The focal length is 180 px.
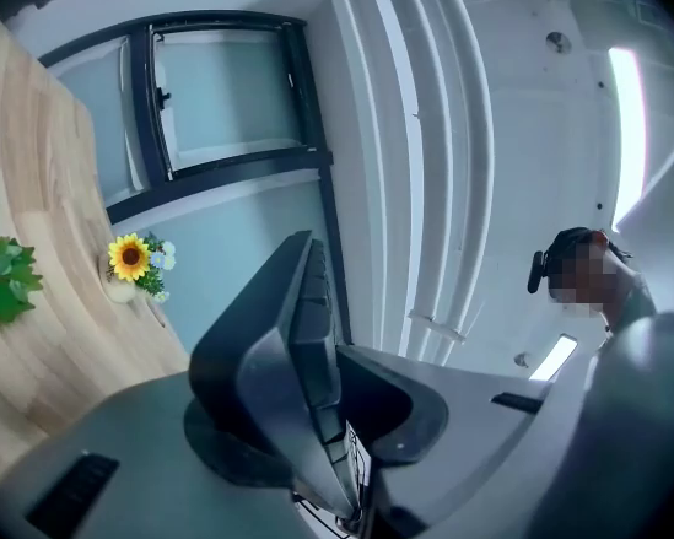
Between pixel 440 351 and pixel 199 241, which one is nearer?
pixel 199 241

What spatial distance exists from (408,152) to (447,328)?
41.94 inches

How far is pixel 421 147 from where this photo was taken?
0.764 metres

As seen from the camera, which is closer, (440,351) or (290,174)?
(290,174)

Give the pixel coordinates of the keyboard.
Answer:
(296, 346)

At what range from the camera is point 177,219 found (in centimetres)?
66.5

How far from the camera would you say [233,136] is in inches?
26.93

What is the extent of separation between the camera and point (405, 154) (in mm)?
860

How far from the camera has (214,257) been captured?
0.834 metres

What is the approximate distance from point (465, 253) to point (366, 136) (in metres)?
0.757

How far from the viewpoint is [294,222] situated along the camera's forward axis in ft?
3.492

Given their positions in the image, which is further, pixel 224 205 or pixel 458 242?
pixel 458 242

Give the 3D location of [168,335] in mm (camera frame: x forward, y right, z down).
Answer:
(474, -565, 241)

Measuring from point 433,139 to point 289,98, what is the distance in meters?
0.788

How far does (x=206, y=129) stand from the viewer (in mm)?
597

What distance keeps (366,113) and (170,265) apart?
102.1 centimetres

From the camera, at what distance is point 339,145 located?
0.889 meters

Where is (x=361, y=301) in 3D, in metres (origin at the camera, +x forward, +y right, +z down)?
(1.372, 0.183, 0.238)
